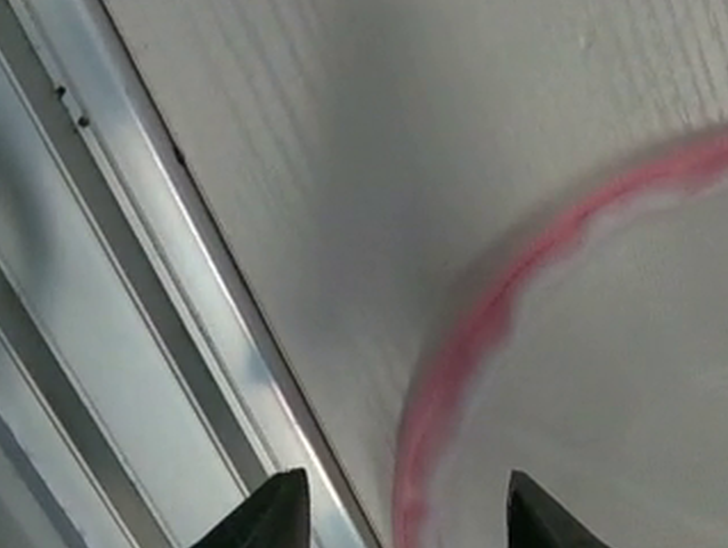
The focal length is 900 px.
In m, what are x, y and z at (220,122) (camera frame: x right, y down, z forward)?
(-0.025, -0.026, 0.162)

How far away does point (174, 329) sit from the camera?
17.4cm

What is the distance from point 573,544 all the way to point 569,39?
8.6cm

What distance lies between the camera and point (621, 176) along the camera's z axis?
0.513ft

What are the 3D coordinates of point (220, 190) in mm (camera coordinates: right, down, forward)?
(-26, -15, 166)

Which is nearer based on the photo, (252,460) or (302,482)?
(302,482)

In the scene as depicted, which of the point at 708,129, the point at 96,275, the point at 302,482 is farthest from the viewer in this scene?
the point at 96,275

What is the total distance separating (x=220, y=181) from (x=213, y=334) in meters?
0.030

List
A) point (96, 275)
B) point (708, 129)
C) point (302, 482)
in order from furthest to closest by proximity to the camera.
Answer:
1. point (96, 275)
2. point (708, 129)
3. point (302, 482)

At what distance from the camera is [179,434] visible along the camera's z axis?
183 mm

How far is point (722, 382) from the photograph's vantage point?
0.168 meters

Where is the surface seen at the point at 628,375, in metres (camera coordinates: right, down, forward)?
(0.051, 0.020, 0.170)

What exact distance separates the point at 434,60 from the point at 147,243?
0.062m

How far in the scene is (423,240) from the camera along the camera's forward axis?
16.5cm

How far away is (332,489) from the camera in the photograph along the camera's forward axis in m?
0.184

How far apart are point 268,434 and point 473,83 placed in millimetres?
80

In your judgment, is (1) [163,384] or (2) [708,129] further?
(1) [163,384]

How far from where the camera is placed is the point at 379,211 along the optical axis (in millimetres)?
164

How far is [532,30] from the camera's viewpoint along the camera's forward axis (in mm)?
150

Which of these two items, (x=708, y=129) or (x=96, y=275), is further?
(x=96, y=275)

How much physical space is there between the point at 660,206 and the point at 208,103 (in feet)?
0.266

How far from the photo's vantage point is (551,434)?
176 mm
